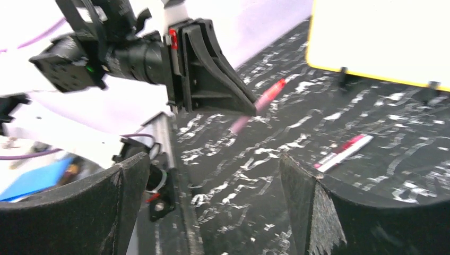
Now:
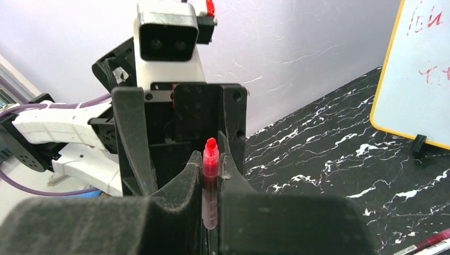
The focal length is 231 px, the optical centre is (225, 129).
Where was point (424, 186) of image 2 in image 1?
[345, 108]
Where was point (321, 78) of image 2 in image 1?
[268, 26]
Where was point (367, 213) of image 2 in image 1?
[304, 137]
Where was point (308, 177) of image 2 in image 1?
[259, 117]
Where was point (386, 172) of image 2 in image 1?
[320, 102]
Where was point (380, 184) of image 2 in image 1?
[314, 112]
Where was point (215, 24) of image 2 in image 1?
moved
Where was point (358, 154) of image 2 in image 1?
[299, 91]
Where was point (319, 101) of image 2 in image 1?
[266, 48]
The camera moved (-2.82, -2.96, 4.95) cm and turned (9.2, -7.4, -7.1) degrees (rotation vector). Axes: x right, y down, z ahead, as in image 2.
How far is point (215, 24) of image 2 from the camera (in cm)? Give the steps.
Same point in image 1: it moved, so can't triangulate
Depth ≈ 18.1 cm
